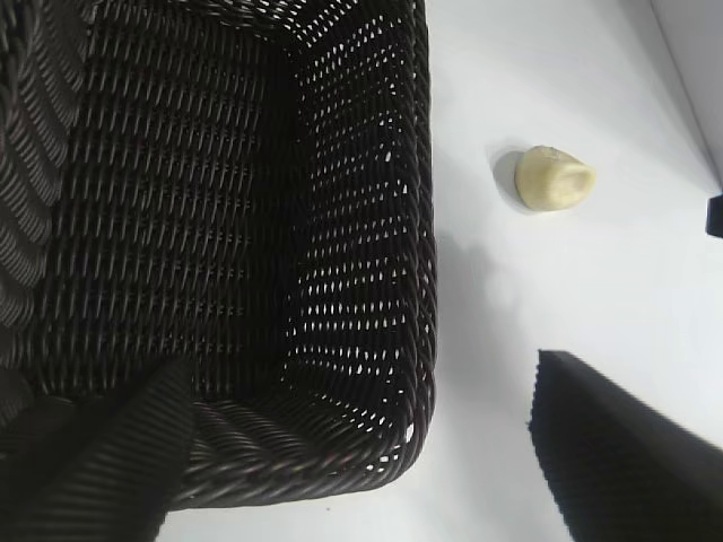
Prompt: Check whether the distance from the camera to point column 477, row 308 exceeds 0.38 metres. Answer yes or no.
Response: yes

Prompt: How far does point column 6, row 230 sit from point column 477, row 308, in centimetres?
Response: I'd say 36.1 centimetres.

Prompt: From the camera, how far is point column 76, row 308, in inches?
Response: Maybe 12.1 inches.

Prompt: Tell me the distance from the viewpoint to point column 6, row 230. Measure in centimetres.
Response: It's about 28.3 centimetres away.

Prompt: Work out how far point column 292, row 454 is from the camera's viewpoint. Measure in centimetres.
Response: Around 25.7 centimetres.

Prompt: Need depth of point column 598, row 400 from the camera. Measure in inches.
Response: Somewhere near 3.9 inches.

